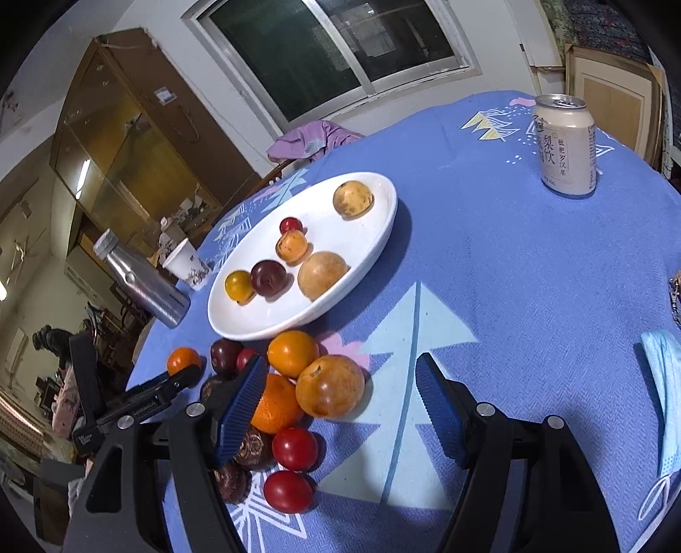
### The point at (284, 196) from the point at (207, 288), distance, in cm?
23.6

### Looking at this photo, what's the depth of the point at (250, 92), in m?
1.094

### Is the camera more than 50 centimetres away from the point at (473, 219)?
Nope.

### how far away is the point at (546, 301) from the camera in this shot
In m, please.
0.135

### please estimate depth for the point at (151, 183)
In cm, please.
116.7

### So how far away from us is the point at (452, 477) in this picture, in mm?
104

